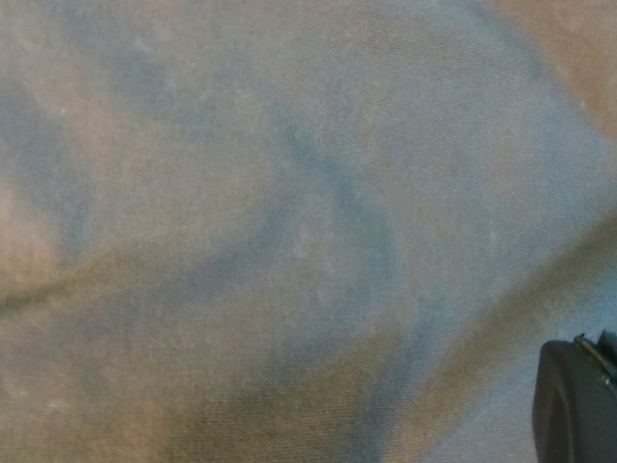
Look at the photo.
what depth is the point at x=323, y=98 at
0.18 m, roughly.
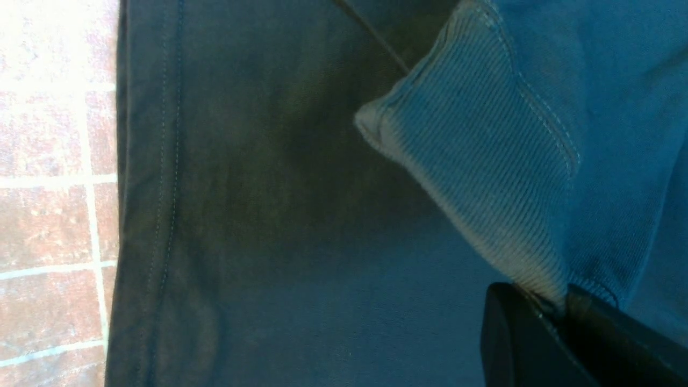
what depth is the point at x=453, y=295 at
0.31 m, roughly.
